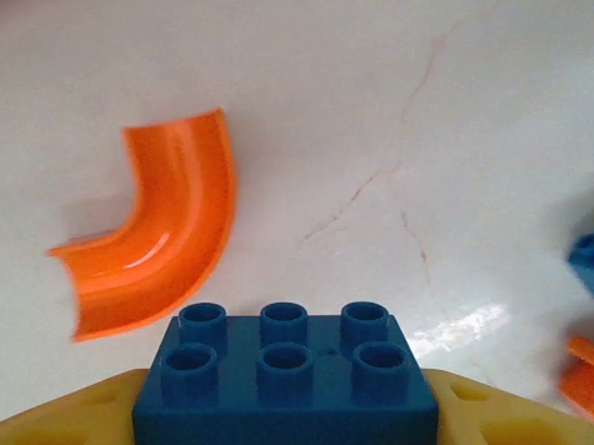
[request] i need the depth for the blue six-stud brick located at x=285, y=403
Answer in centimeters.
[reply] 7.7 cm
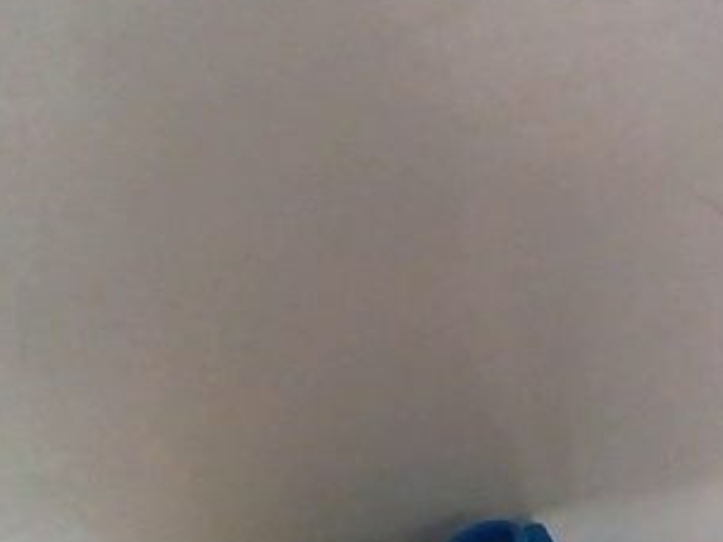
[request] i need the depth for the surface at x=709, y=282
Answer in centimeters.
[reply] 10.6 cm
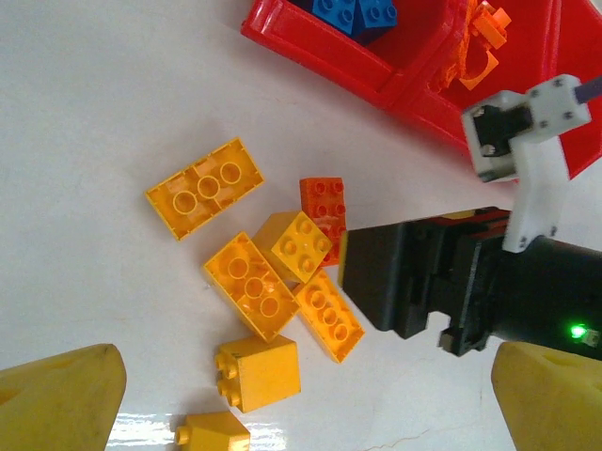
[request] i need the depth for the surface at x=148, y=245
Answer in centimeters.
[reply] 21.0 cm
